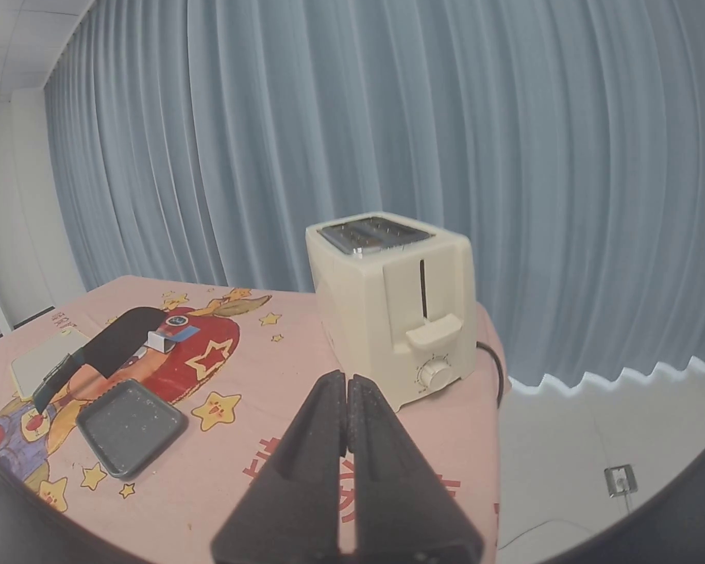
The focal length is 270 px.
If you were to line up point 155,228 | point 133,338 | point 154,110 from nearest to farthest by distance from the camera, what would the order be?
point 133,338 → point 154,110 → point 155,228

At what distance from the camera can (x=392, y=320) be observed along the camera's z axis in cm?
22.6

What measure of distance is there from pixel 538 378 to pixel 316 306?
3.621 ft

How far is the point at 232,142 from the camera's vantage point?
38.18 inches

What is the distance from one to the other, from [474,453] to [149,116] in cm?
183.9

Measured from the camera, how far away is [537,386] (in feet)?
3.47

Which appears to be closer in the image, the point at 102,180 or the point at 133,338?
the point at 133,338

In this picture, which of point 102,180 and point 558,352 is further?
point 102,180

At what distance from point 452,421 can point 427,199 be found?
755 millimetres

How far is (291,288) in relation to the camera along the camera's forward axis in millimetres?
1267

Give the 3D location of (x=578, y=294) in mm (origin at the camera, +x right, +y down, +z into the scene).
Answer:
(842, 77, 832)

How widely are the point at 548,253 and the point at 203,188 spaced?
1486mm

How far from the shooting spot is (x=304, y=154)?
922 millimetres

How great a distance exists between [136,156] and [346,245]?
1.76m

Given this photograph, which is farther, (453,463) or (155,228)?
(155,228)

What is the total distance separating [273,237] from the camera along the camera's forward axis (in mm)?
1165

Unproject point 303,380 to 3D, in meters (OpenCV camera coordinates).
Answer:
(-0.060, 0.123, 0.325)

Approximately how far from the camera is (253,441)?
0.25 metres

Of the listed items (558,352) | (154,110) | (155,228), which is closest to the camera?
(558,352)

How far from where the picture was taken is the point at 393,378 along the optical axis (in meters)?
0.25

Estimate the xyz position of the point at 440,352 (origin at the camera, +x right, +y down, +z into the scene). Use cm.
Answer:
(8.3, 6.9, 24.9)

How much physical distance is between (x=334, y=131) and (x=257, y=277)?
763 mm

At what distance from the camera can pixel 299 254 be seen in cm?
111.7
